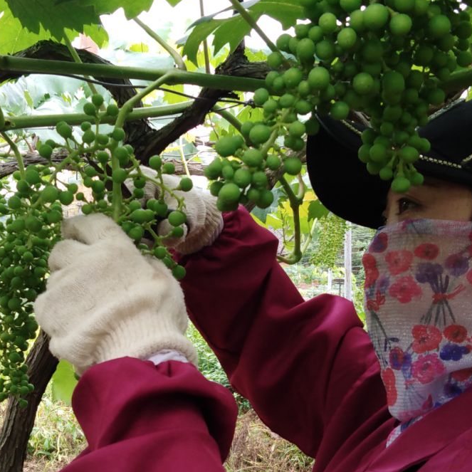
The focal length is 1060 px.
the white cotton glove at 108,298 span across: 4.7 inches
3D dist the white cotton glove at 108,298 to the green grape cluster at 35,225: 2.8 inches
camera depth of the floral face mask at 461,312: 30.5 inches
